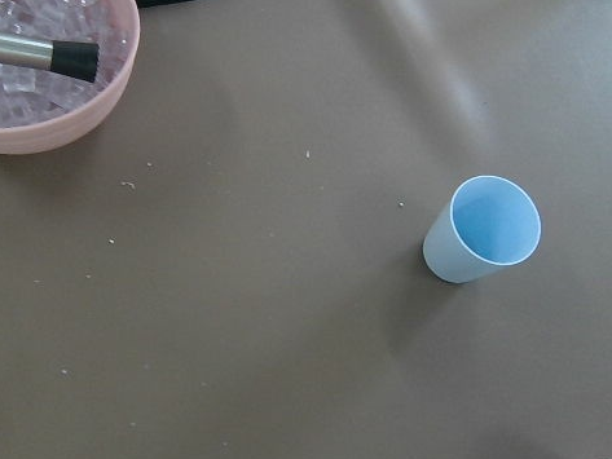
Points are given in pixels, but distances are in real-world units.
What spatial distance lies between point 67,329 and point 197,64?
0.914 feet

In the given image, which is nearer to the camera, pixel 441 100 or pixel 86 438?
pixel 86 438

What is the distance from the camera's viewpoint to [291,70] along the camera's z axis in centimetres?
60.0

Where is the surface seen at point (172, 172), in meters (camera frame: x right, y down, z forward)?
(-0.118, -0.050, 0.529)

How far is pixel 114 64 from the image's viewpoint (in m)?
0.498

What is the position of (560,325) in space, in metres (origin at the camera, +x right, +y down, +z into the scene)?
(0.227, 0.085, 0.546)

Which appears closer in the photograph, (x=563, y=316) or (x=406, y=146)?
(x=563, y=316)

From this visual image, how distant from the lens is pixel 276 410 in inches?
18.33

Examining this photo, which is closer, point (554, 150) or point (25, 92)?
point (25, 92)

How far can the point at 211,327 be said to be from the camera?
18.93 inches

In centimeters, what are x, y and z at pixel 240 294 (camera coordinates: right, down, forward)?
(-5.5, 5.4, 49.7)

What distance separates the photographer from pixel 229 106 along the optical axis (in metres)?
0.569

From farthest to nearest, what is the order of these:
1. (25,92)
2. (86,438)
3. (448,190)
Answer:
(448,190) > (25,92) > (86,438)

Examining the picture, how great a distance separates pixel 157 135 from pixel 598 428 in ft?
1.499

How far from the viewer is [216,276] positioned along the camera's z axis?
49.9cm

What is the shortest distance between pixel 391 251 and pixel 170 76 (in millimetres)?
265

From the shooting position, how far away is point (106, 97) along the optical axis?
1.524ft

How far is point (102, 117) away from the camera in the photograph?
19.22 inches

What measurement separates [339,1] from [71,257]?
388 millimetres

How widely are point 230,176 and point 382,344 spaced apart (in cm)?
19.7

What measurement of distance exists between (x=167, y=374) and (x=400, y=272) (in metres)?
0.217

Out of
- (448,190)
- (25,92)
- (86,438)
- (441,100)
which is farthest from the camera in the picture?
(441,100)

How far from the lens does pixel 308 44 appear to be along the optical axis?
0.617m
